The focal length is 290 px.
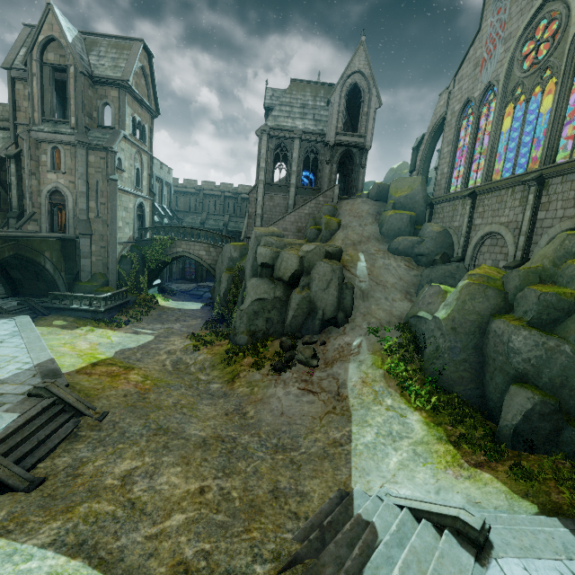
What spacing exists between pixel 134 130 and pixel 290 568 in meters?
32.8

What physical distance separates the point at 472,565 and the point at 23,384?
47.3 feet

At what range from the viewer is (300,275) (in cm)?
1825

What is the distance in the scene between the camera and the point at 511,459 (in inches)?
359

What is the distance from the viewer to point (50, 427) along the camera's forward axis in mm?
9188

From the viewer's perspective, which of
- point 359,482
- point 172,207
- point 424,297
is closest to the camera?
point 359,482

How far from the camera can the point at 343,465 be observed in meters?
9.43

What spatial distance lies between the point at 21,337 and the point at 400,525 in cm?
1839

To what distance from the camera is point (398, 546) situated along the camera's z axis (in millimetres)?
6297

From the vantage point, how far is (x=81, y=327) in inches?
770

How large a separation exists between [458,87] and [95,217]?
103 ft

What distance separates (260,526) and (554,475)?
27.0 feet

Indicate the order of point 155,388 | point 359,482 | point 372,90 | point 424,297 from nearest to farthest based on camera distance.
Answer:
point 359,482 → point 155,388 → point 424,297 → point 372,90

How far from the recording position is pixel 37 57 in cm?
2194

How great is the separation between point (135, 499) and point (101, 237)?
23144 millimetres

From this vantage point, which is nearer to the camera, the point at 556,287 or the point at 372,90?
the point at 556,287

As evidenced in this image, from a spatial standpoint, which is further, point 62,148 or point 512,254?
point 62,148

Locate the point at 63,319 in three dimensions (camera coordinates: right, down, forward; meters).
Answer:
(-15.69, 2.23, 20.12)

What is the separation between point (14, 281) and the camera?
2173 centimetres

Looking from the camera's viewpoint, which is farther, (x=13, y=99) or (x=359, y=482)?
(x=13, y=99)

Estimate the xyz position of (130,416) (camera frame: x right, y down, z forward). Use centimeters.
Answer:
(-584, 480, 1070)

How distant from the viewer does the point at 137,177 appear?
28.5 metres

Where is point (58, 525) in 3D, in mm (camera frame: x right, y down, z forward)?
(-5064, 5263, 6367)
